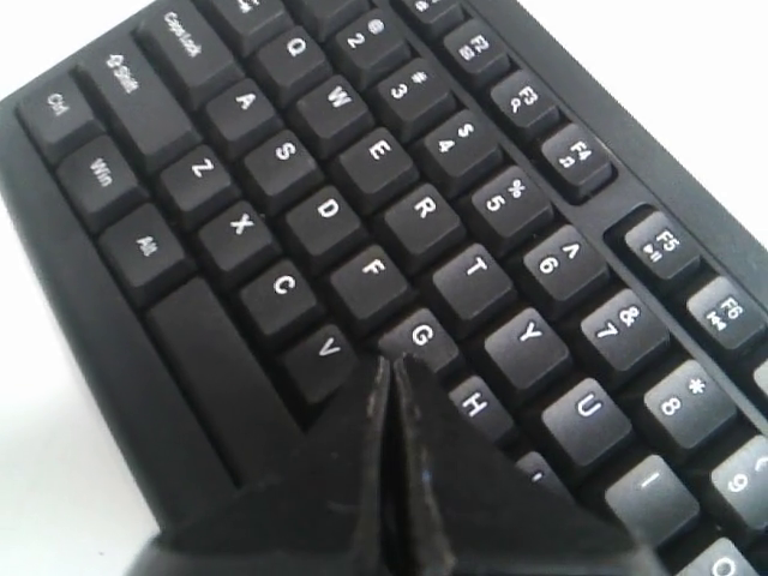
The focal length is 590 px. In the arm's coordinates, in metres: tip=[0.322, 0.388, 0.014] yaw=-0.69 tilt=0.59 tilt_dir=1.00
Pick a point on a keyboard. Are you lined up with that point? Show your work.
Keyboard: at (259, 192)
Where the gripper would land: (392, 429)
Gap right in the picture ≈ -0.034 m
Gap up in the picture ≈ 0.055 m
Picture right, in the arm's axes = (cos(yaw), sin(yaw)) = (cos(-0.69), sin(-0.69)) = (0.771, -0.637)
Picture up, in the arm's axes = (-sin(yaw), cos(yaw)) = (0.637, 0.771)
Move = gap right * picture right + gap up * picture up = -0.034 * (0.771, -0.637) + 0.055 * (0.637, 0.771) = (0.009, 0.064) m
Goal = tip + move = (0.322, 0.388) + (0.009, 0.064) = (0.331, 0.452) m
Length of the move = sqrt(0.009^2 + 0.064^2) = 0.065 m
Lined up (within 0.02 m)? 0.065 >= 0.02, so no
